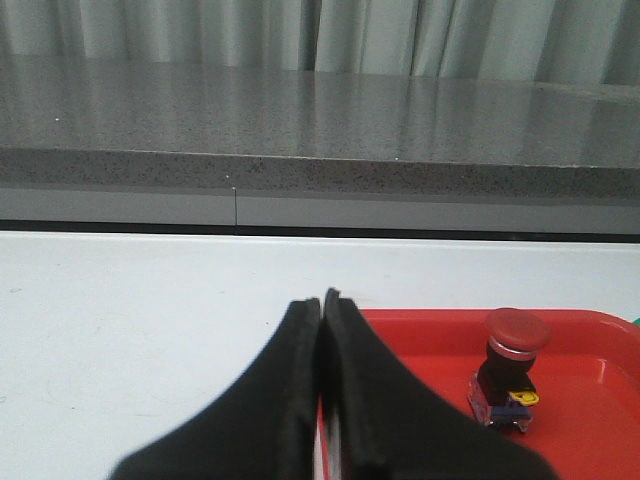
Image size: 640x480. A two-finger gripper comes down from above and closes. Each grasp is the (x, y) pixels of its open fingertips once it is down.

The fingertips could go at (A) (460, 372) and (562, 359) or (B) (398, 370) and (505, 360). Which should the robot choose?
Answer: A

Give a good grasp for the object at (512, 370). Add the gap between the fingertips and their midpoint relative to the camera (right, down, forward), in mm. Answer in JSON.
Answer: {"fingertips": [[459, 348], [560, 383]], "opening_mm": 61, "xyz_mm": [119, 94, 315]}

